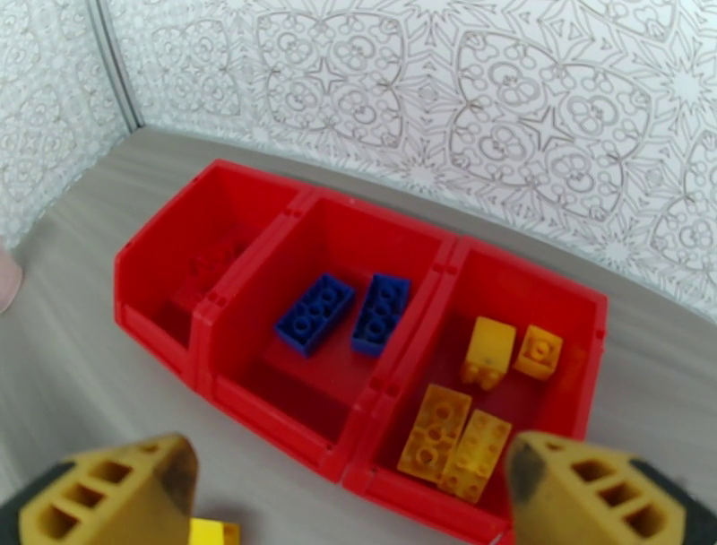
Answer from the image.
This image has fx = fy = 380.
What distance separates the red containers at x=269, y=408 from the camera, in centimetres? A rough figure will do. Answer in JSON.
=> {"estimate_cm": 22}
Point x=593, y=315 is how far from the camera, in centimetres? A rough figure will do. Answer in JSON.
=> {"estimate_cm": 21}
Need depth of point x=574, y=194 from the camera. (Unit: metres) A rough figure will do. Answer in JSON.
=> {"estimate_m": 0.32}
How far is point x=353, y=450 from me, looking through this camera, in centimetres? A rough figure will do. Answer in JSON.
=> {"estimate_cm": 19}
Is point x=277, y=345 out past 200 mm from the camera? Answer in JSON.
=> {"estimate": true}
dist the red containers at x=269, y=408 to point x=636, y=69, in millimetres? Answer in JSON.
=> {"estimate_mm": 384}
